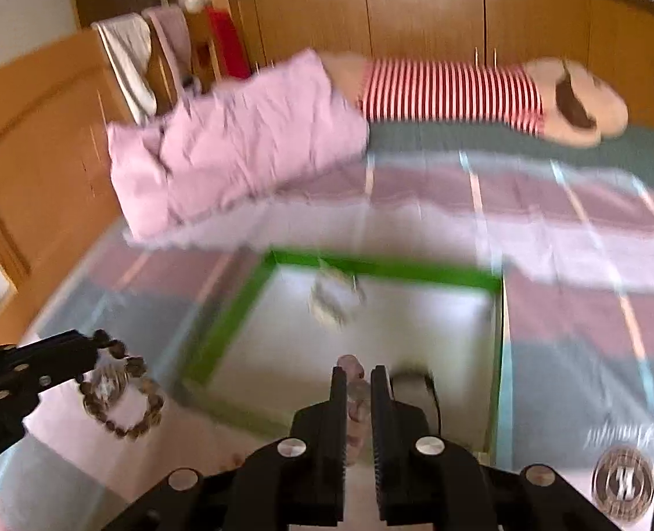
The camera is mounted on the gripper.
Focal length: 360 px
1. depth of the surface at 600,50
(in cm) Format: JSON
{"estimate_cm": 79.5}
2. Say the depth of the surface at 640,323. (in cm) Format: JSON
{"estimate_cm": 32.4}
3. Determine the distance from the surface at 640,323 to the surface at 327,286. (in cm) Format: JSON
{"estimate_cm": 41.3}
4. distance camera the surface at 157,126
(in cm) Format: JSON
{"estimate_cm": 71.8}
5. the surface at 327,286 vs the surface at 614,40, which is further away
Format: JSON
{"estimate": "surface at 614,40"}
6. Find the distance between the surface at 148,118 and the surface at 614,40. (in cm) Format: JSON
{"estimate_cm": 147.4}
